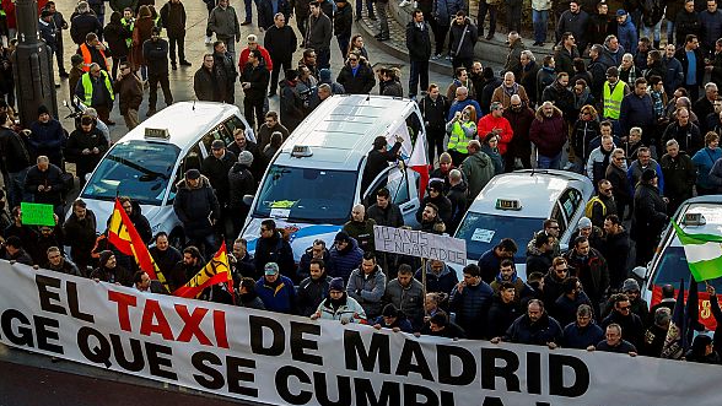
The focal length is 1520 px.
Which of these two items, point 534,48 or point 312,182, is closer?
point 312,182

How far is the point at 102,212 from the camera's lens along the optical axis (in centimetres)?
1916

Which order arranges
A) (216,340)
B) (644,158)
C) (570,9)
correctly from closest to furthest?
(216,340) < (644,158) < (570,9)

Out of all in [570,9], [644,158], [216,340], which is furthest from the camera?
[570,9]

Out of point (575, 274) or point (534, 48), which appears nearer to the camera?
point (575, 274)

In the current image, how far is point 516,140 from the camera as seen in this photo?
69.7 ft

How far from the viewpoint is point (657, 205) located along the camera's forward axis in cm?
1848

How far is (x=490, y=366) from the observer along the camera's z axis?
14568 mm

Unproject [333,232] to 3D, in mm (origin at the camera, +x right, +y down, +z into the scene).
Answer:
(-335, 357, 18404)

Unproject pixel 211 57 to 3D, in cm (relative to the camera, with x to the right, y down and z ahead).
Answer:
(-235, -230, 2394)

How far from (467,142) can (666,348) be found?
6598 mm

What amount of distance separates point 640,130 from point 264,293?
612 cm

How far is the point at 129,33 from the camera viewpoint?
87.4 feet

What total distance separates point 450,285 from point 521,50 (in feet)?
24.9

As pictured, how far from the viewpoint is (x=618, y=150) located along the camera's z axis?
18871 millimetres

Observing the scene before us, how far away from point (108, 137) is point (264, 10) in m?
6.05

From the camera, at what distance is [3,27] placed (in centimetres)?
2899

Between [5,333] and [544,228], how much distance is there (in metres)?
6.20

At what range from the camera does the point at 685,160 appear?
19092 mm

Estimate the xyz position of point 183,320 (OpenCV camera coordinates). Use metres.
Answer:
(-1.84, 1.22, 15.71)

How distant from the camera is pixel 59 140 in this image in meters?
21.3

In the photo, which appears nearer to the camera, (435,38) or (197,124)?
(197,124)

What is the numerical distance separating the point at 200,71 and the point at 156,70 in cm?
124
